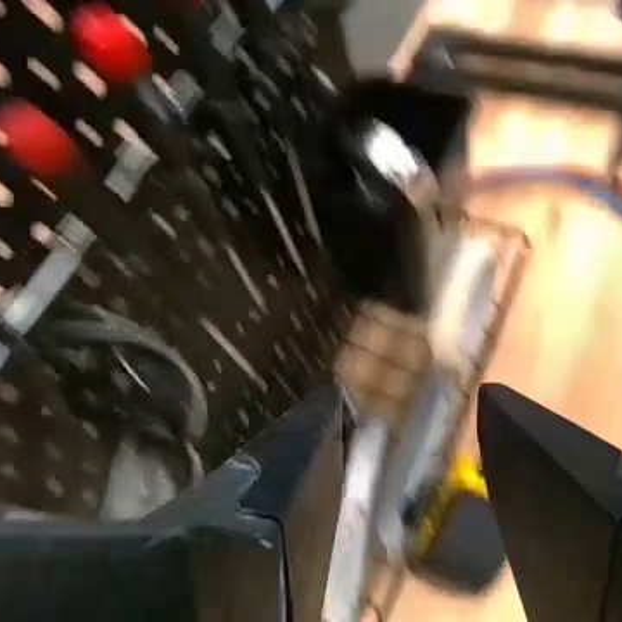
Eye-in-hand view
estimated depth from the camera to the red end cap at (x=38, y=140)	17 centimetres.
